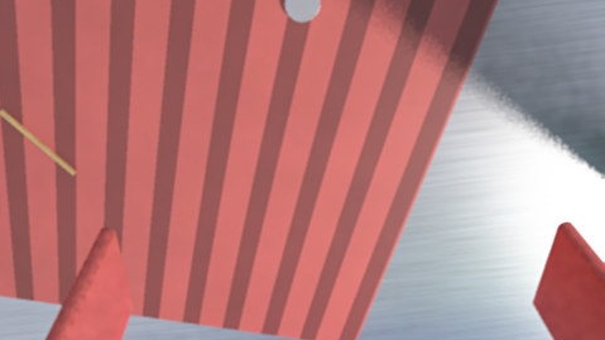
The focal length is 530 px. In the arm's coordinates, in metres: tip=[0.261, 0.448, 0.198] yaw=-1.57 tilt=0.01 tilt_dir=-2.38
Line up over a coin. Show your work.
Coin: pixel (302, 3)
Spot straight below the gripper: (298, 19)
Error right in the picture ≈ 0.002 m
Error up in the picture ≈ 0.009 m
Picture right, in the arm's axes = (cos(yaw), sin(yaw)) = (cos(-1.57), sin(-1.57)) = (0.001, -1.000)
Picture up, in the arm's axes = (-sin(yaw), cos(yaw)) = (1.000, 0.001)
Move = error right * picture right + error up * picture up = 0.002 * (0.001, -1.000) + 0.009 * (1.000, 0.001) = (0.009, -0.002) m
New position = tip + move = (0.261, 0.448) + (0.009, -0.002) = (0.270, 0.446) m
Length of the move = sqrt(0.009^2 + (-0.002)^2) = 0.009 m
Lined up to begin with (within 0.02 m)? 0.009 < 0.02, so yes
